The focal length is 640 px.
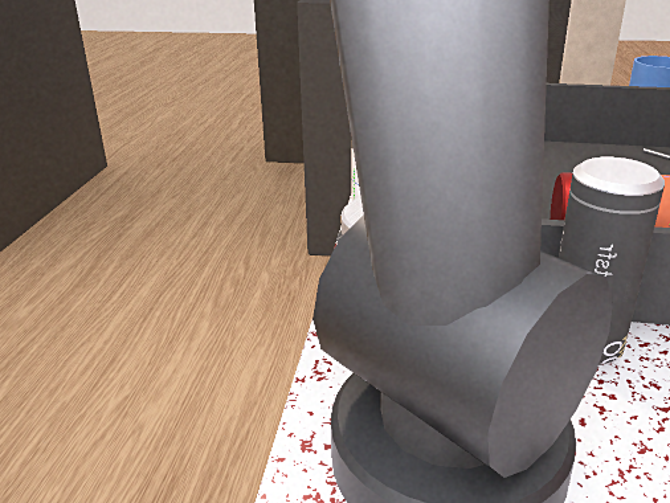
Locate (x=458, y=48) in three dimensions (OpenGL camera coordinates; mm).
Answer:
(39, 64, -198)

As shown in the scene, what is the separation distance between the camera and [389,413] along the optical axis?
12.94 inches

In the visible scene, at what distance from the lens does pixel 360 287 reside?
0.990 feet

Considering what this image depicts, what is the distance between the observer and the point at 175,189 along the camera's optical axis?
7.975 feet

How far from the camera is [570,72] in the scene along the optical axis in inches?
102.72

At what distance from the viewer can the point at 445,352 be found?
0.266 meters

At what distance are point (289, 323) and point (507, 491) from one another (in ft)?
4.525

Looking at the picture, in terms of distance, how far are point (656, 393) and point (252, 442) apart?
3.346 feet

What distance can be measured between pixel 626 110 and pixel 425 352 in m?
0.629

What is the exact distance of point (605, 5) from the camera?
2.467 m

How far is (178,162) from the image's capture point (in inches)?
105.65

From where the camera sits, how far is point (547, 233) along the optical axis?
17.77 inches

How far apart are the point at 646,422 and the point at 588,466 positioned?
0.057 metres

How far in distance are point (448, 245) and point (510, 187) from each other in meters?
0.032

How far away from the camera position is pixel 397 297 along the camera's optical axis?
27.6 centimetres

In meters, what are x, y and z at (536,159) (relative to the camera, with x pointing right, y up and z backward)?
(0.076, 0.035, -0.239)

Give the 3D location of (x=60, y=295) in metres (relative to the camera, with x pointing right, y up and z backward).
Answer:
(-0.766, -0.123, -1.802)

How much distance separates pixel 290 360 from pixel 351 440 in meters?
1.217
